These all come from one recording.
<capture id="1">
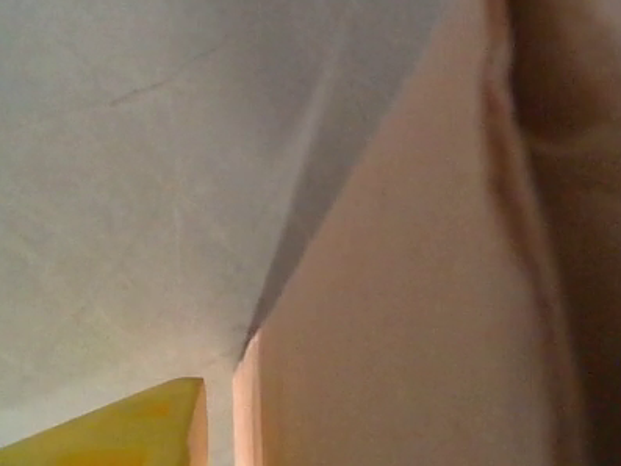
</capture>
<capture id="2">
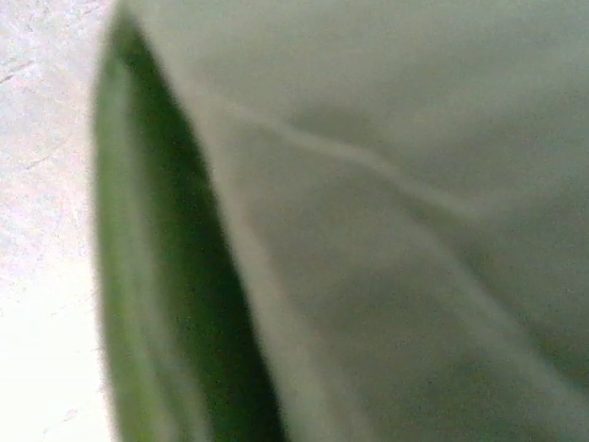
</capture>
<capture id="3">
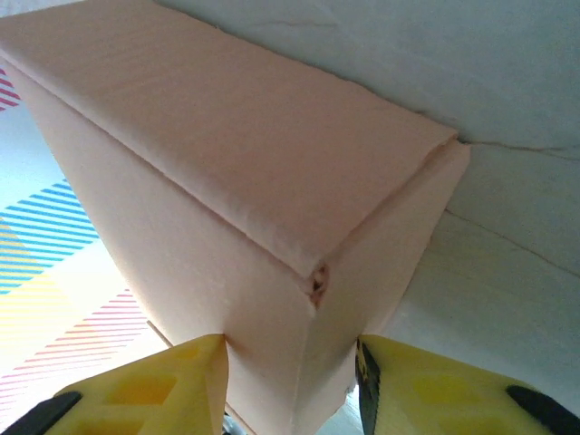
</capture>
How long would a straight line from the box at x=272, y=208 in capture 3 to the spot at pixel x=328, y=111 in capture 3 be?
2.5 cm
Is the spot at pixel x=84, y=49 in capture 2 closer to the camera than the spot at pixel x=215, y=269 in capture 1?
no
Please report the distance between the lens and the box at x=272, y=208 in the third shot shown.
5.0 cm
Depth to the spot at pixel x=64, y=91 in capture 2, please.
16.5 cm
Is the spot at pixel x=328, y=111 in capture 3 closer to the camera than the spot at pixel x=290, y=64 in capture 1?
yes
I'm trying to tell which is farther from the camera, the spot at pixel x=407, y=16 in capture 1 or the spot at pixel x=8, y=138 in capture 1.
the spot at pixel x=407, y=16 in capture 1
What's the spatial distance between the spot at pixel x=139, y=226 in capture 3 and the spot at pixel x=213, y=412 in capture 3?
4.6 cm
